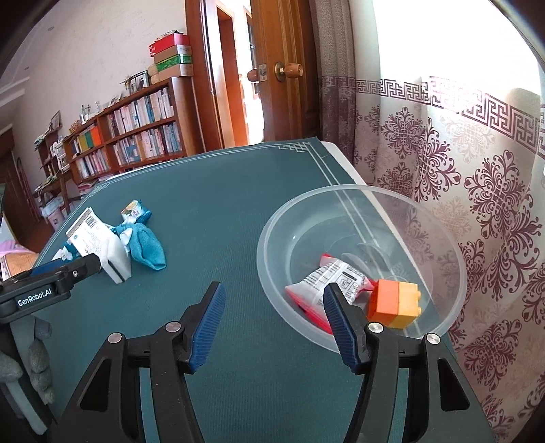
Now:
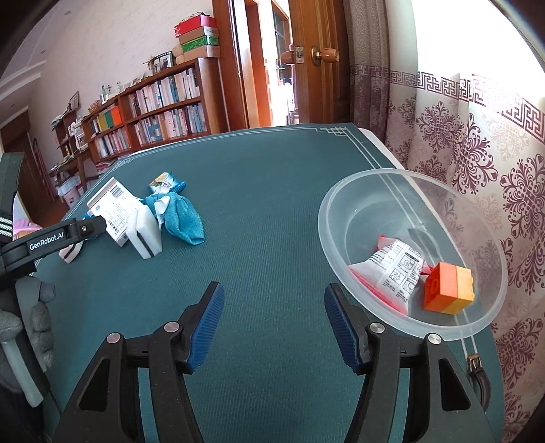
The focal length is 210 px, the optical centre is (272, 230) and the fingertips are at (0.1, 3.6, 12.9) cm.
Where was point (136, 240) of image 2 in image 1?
[107, 268]
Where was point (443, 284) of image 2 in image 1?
[381, 301]
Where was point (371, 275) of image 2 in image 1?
[306, 296]
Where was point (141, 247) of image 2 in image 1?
[113, 273]
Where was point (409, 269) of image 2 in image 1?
[345, 288]
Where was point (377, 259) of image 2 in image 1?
[311, 280]
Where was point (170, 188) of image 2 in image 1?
[137, 217]
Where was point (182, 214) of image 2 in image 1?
[144, 244]
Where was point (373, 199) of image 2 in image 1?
[323, 217]
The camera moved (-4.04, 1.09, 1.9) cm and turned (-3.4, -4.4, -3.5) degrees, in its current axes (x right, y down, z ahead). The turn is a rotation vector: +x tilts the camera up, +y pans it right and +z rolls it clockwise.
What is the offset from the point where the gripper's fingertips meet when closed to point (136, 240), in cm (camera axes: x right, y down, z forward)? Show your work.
Same point in image 1: (107, 268)
Lens distortion: too large to triangulate
Estimated depth: about 20.3 cm
Right of the camera: about -15.6 cm
Down from the camera: about 1.2 cm
Offset = (right, down, depth) - fingertips = (-15.6, 1.2, 20.3) - (0.1, 3.6, 12.9) = (-15.7, -2.4, 7.4) cm
If I closed now, would that point be between the fingertips? no
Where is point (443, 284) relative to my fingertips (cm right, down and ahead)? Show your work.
Same point in image 1: (381, 301)
Lens distortion: too large to triangulate
Estimated depth: about 12.0 cm
Right of the camera: about 13.3 cm
Down from the camera: about 4.2 cm
Offset = (right, down, depth) - fingertips = (13.3, 4.2, 12.0) - (0.1, 3.6, 12.9) = (13.2, 0.6, -0.9) cm
If I closed now, would that point be between the fingertips? no
